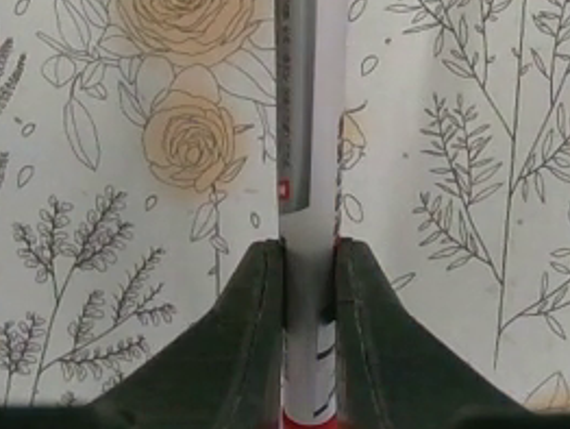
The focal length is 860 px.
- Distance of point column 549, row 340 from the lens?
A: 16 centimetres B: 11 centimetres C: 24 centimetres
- C
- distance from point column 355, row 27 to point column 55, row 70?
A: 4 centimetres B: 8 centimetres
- B
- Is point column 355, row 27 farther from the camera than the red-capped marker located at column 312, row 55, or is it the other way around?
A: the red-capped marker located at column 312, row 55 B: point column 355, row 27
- B
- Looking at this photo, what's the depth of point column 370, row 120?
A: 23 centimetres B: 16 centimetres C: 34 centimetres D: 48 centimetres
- A
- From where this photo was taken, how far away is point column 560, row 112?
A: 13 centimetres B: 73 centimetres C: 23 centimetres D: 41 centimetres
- C
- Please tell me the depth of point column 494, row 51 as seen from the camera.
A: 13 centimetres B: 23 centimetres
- B
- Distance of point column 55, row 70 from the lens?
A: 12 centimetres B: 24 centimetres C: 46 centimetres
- B
